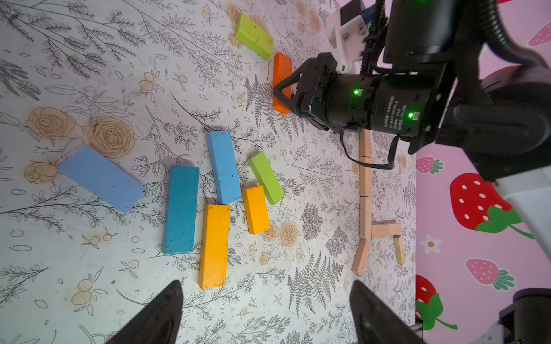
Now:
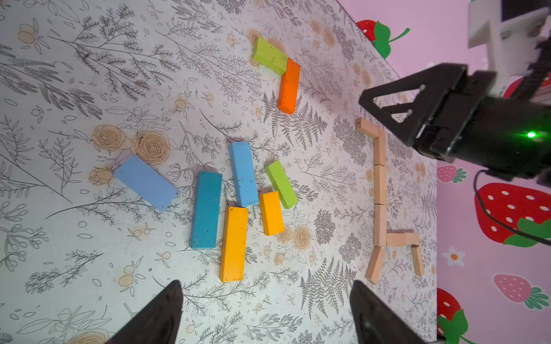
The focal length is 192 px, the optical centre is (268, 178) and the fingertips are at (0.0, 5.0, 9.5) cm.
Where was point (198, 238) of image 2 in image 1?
[172, 242]
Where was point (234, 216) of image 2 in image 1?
[214, 215]
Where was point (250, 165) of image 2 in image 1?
[232, 157]
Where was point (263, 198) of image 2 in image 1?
[247, 194]
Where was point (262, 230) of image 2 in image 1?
[246, 228]
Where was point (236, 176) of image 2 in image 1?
[215, 170]
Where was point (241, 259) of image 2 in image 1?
[223, 262]
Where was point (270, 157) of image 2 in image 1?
[254, 149]
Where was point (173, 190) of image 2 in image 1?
[139, 187]
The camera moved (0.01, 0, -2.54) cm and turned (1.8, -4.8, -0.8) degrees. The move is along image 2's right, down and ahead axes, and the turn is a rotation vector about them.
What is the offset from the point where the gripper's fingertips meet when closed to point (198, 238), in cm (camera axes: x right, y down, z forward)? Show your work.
Match in image 1: (172, 242)
Lens distortion: small
Corrected for the turn = (172, 242) rotated by (-1.8, 4.8, 0.8) degrees = (190, 245)
Disparity in x = 190 − 198 = -8 px, too small to triangulate
Estimated depth ≈ 23.1 cm
Right of the camera ≈ -8.3 cm
Down from the camera ≈ 6.7 cm
Offset = (right, down, depth) − fingertips = (-8.3, 6.7, 23.1) − (0.0, 5.0, 9.5) = (-8.3, 1.7, 13.6) cm
Between the fingers? no
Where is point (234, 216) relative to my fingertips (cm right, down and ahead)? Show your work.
Match in image 1: (214, 215)
Lens distortion: small
Corrected for the turn = (214, 215) rotated by (-1.8, 4.8, 0.8) degrees = (230, 220)
Disparity in x = 230 − 234 = -4 px, too small to triangulate
Estimated depth ≈ 25.7 cm
Right of the camera ≈ -4.5 cm
Down from the camera ≈ 4.8 cm
Offset = (right, down, depth) − fingertips = (-4.5, 4.8, 25.7) − (0.0, 5.0, 9.5) = (-4.5, -0.2, 16.2) cm
Between the fingers? no
